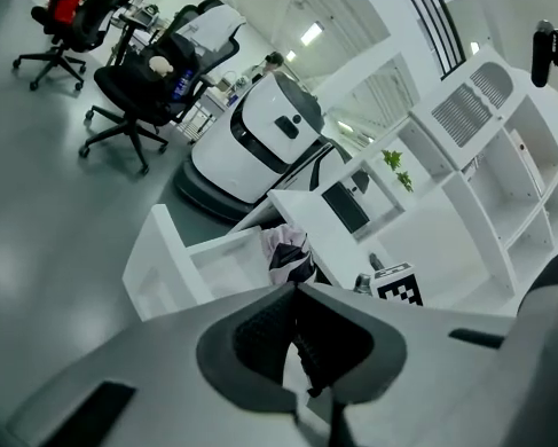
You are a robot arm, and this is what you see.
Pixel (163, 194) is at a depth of 37.6in.
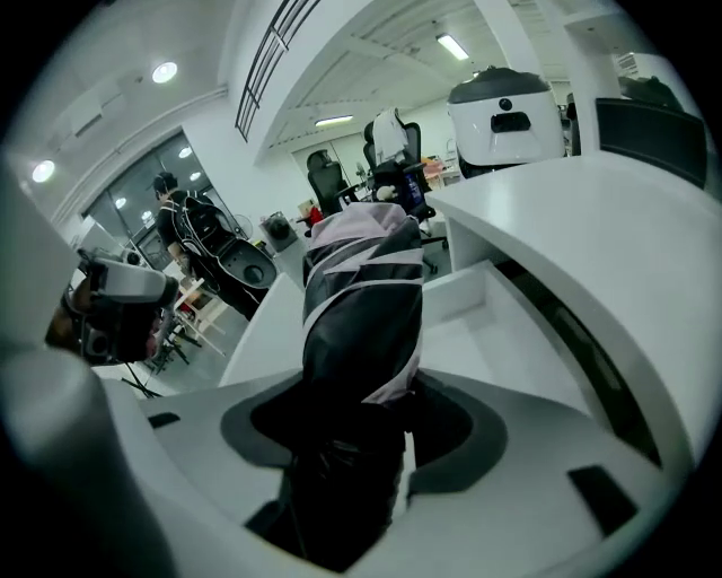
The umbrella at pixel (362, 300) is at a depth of 3.1in.
